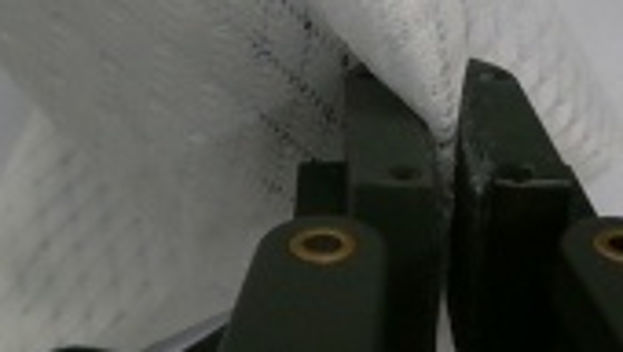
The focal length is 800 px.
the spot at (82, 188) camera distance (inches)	6.9
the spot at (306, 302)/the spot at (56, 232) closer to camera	spot at (306, 302)
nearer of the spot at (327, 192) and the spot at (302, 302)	spot at (302, 302)
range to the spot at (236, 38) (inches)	4.6
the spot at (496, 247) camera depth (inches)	3.2
